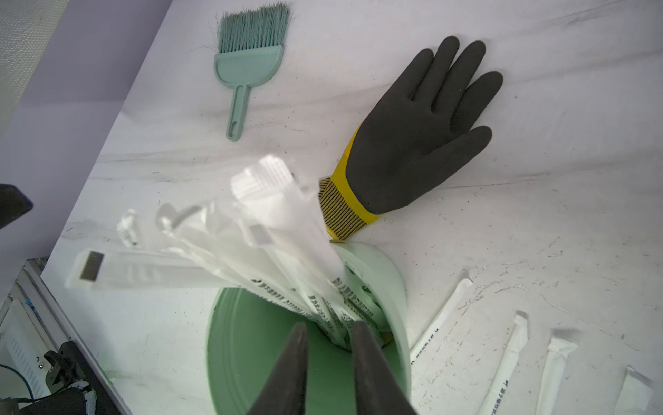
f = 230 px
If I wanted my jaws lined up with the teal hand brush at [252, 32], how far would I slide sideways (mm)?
117 millimeters left, approximately.
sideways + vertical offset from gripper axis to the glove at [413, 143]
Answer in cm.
Go 8.7 centimeters right and 3.1 centimeters up.
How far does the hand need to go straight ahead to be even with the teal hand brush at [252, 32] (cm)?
I'd say 35.6 centimeters.
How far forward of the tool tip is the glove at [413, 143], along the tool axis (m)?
Looks like 0.181 meters.
